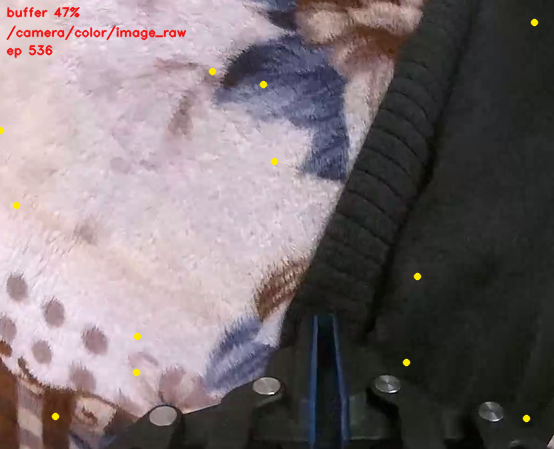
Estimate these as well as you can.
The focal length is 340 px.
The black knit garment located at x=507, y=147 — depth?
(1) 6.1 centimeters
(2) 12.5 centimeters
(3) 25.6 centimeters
2
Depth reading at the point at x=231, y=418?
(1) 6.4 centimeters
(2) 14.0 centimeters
1
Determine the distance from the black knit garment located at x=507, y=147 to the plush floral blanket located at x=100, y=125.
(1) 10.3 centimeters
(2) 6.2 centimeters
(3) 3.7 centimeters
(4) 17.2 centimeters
4
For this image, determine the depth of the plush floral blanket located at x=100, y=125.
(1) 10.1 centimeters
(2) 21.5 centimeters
1
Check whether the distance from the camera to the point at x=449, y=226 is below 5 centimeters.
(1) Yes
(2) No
2
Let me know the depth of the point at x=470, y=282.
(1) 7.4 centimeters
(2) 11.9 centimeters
2
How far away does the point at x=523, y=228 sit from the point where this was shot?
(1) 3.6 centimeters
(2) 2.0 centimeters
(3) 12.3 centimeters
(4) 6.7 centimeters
3
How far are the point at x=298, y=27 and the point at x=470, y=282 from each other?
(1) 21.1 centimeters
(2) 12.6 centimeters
2
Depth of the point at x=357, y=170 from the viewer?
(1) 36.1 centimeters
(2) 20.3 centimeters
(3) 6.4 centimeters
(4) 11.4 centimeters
4
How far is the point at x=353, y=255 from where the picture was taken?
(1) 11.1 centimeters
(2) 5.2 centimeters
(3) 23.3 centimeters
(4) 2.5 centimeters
1
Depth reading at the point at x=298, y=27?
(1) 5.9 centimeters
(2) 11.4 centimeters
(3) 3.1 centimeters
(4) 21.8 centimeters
2
